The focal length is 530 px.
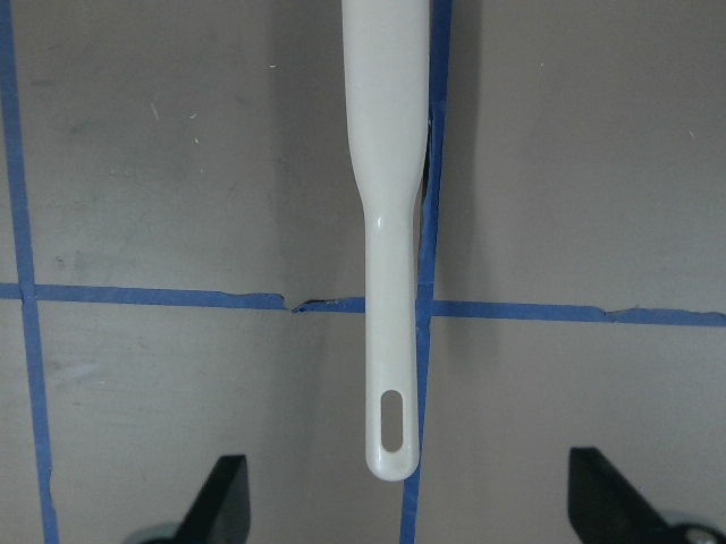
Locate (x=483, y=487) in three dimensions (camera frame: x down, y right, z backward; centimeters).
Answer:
(13.9, 7.8, -34.2)

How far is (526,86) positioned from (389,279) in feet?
0.45

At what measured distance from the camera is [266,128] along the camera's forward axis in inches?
11.55

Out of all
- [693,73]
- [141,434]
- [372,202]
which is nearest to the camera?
[372,202]

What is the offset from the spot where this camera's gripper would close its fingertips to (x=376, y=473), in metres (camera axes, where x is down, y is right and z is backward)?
(0.035, -0.007, -0.083)

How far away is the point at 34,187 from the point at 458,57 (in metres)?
0.25

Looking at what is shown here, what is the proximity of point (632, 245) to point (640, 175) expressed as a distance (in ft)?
0.13

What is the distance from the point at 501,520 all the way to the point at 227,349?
0.21 m

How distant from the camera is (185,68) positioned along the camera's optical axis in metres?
0.29

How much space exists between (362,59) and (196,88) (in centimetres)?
10.3

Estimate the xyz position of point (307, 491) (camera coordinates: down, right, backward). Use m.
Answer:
(0.142, -0.037, -0.343)

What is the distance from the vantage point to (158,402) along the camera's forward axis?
0.33 m

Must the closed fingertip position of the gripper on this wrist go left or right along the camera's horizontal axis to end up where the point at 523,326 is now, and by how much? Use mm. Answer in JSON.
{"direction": "right", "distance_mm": 84}

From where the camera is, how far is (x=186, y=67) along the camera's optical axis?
0.940 feet

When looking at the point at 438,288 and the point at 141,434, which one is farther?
the point at 141,434

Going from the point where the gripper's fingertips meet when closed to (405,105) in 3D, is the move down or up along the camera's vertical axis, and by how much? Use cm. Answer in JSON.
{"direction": "up", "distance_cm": 13.6}

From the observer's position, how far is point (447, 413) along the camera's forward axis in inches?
13.00

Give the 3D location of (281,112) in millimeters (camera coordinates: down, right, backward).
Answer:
(-89, -46, -291)

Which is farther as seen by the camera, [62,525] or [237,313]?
[62,525]

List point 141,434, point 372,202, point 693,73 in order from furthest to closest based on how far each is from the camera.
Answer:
point 141,434 → point 693,73 → point 372,202

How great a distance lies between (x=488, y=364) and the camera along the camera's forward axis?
323mm

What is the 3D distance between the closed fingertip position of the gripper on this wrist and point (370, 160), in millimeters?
141

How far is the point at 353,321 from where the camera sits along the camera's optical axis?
0.32 meters

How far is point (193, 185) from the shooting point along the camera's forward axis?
0.30 meters

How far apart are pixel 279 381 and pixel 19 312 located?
162 millimetres

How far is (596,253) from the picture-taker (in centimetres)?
30.8

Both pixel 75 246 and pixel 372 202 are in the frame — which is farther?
pixel 75 246
